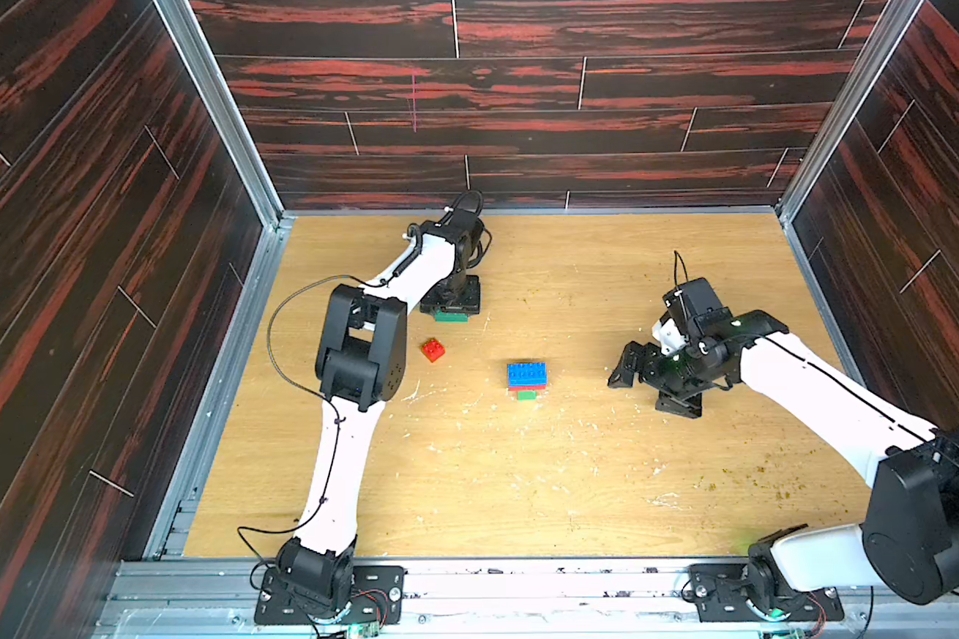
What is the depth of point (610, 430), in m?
0.907
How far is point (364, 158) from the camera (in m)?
1.126
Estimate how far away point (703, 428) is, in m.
0.914
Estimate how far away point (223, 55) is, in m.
0.960
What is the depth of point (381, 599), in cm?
74.0
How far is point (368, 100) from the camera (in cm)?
101.4
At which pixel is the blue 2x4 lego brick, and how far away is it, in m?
(520, 374), 0.890 m
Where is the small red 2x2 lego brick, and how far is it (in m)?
(430, 348), 0.985 m
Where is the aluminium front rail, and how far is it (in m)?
(147, 608), 0.742 m
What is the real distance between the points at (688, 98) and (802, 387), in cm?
65.3
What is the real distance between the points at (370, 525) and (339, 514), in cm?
20.0
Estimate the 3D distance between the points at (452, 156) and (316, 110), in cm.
27.8
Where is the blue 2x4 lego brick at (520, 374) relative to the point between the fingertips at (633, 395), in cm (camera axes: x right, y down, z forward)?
-17.7, -2.6, 4.0
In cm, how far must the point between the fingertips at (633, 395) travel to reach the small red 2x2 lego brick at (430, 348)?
37.0
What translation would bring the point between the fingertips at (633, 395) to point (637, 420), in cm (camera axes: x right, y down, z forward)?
2.4, 5.9, 6.8
